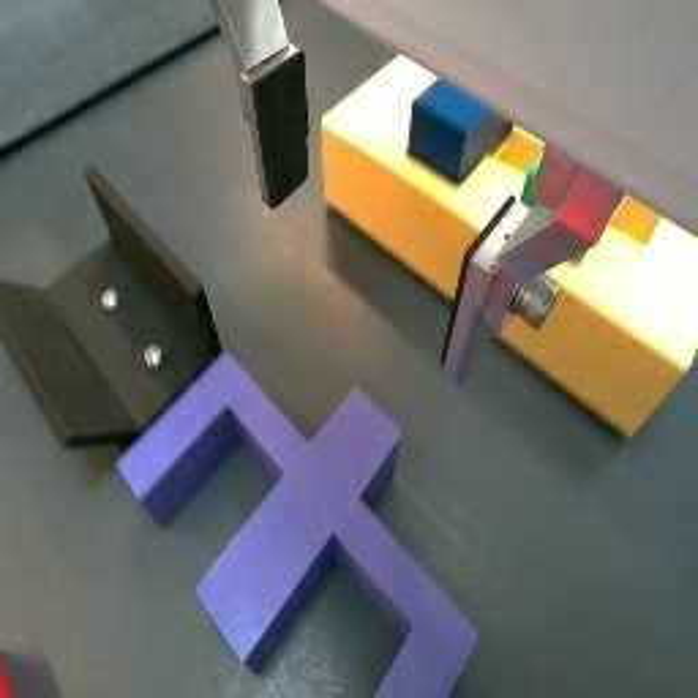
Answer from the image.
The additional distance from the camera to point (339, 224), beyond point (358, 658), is 12.9cm.
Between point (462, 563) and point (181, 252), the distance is 23.9cm.
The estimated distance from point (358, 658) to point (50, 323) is 22.7cm.
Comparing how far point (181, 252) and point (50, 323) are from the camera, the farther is point (181, 252).
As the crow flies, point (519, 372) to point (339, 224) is 14.8cm.
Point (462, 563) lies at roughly 20.6cm from the camera.
